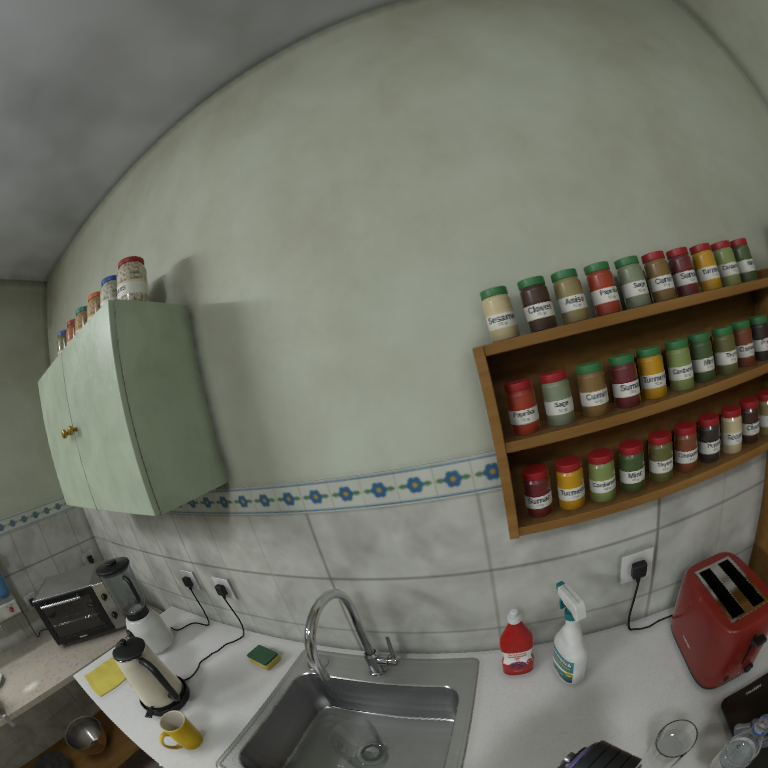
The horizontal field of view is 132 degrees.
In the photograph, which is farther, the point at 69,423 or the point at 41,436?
the point at 41,436

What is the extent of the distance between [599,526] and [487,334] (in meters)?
0.47

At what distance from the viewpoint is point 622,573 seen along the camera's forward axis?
1.721ft

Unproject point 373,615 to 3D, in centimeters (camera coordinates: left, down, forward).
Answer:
(2.8, 60.9, 72.8)

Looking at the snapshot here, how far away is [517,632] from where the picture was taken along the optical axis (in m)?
0.53

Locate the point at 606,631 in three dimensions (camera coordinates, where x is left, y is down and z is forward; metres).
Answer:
(-0.565, 0.628, 0.540)

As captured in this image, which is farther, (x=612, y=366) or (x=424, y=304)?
(x=424, y=304)

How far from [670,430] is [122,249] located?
5.599 feet

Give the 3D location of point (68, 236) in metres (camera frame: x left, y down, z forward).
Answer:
(1.601, -0.748, 1.017)

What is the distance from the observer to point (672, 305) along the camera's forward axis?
392mm

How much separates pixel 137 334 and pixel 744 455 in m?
1.32

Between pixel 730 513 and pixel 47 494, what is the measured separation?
2.74m

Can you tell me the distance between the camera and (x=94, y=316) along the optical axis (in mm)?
575

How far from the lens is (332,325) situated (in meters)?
0.68

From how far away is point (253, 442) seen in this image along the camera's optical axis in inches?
30.35

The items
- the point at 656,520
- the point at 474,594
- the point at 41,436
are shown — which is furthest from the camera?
the point at 41,436

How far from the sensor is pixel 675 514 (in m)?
0.49

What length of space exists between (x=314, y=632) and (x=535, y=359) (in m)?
0.66

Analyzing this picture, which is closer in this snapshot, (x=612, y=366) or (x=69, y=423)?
(x=612, y=366)

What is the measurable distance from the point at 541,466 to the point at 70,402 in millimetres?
1210

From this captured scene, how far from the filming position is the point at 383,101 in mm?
585

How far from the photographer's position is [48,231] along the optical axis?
2.911ft

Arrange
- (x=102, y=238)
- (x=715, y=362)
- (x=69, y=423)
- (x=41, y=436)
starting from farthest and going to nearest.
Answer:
(x=41, y=436)
(x=102, y=238)
(x=69, y=423)
(x=715, y=362)
